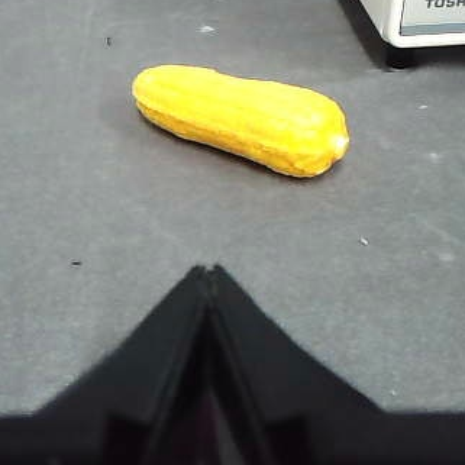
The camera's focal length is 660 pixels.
depth of the small ridged yellow-orange vegetable at 287,128
Give it in cm. No need to be exact. Leave out the unit.
Answer: 33
Would you mind estimating how wide the small ridged yellow-orange vegetable at 287,128 is, in cm? No need to be exact. Leave out the unit.
Answer: 4
